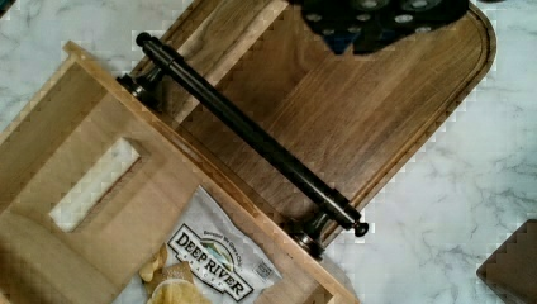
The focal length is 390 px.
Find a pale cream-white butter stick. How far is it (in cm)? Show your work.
Pixel: (67, 214)
Endpoints: (57, 225), (132, 144)
Apparent span = √((132 - 57)² + (225 - 144)²) = 110 px
Real span ≈ 11.9 cm
Depth = focal length × real span / apparent span = 390 × 11.9 / 110 = 42.2 cm
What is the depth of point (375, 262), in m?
0.443
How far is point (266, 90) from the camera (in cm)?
45.7
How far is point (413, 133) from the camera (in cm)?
43.5
